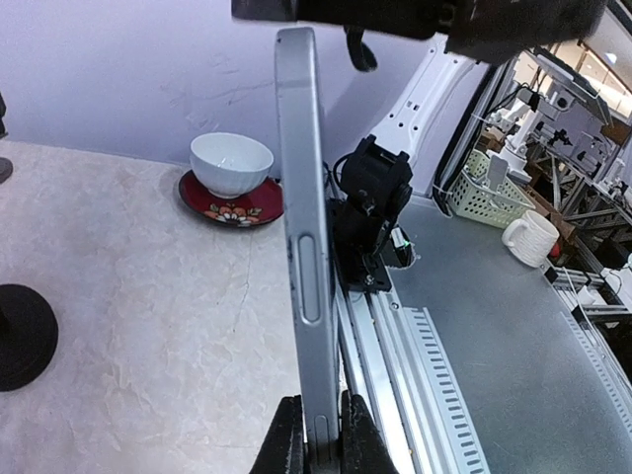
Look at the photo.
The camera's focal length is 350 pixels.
In this image, the depth of the spot at (200,138) is roughly 47.3 centimetres.
Measured in 3D, the distance from the spot at (563,132) to the spot at (271,321) is 436.8 centimetres.
The depth gap between the spot at (138,329) and the farther spot at (41,208) is 6.4 centimetres.
Of the spot at (271,321) and the spot at (141,454), the shallower in depth is the spot at (141,454).
The spot at (108,446) lies at roughly 19.9 centimetres from the camera.
In camera coordinates, the spot at (563,132) has a depth of 328.3 centimetres.
The actual distance between the spot at (41,208) and the spot at (141,454) is close to 33.9 centimetres.
